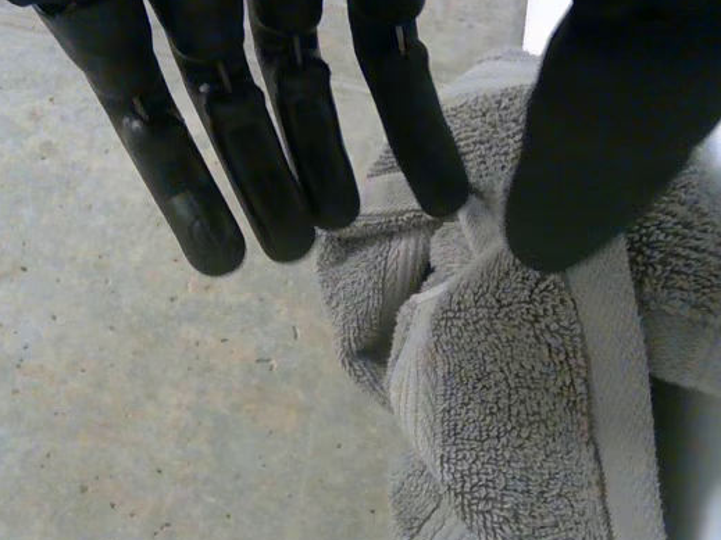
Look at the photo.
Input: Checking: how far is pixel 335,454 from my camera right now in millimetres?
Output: roughly 391 millimetres
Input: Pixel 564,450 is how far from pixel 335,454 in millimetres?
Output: roughly 272 millimetres
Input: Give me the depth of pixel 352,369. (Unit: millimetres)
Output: roughly 276 millimetres
